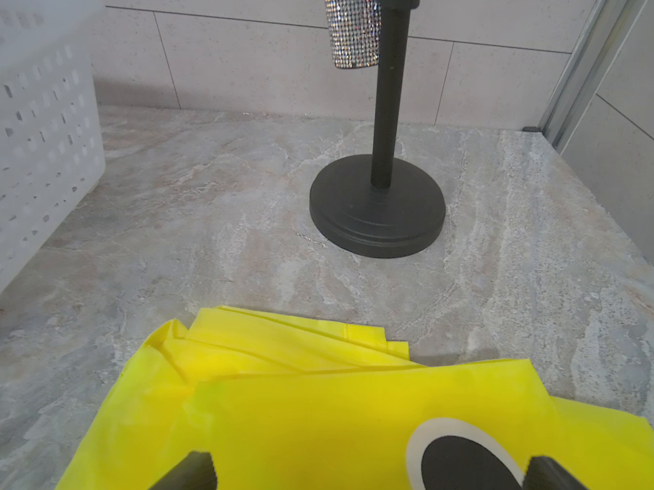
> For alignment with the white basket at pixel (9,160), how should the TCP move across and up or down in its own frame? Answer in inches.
left by 7.5 in, then up by 2.5 in
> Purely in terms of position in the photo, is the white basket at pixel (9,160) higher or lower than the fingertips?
higher
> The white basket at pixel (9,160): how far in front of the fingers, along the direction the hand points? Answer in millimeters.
114 mm
